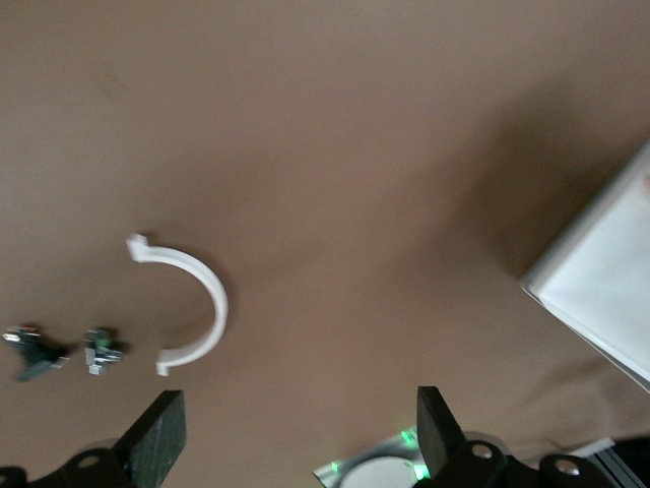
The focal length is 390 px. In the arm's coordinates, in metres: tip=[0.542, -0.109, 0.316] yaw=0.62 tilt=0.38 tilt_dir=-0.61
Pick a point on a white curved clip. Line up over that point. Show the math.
White curved clip: pixel (219, 308)
Going straight down, the gripper lands at: (281, 183)
Error right in the picture ≈ -0.089 m
Error up in the picture ≈ -0.154 m
Picture right, in the arm's axes = (cos(yaw), sin(yaw)) = (cos(0.62), sin(0.62)) = (0.814, 0.581)
Picture up, in the arm's axes = (-sin(yaw), cos(yaw)) = (-0.581, 0.814)
Move = error right × picture right + error up × picture up = -0.089 × (0.814, 0.581) + (-0.154) × (-0.581, 0.814) = (0.017, -0.177) m
New position = tip + move = (0.542, -0.109) + (0.017, -0.177) = (0.559, -0.286) m
Distance to move = √(0.017² + (-0.177)²) = 0.178 m
Already lined up (within 0.02 m)? 0.178 ≥ 0.02, so no
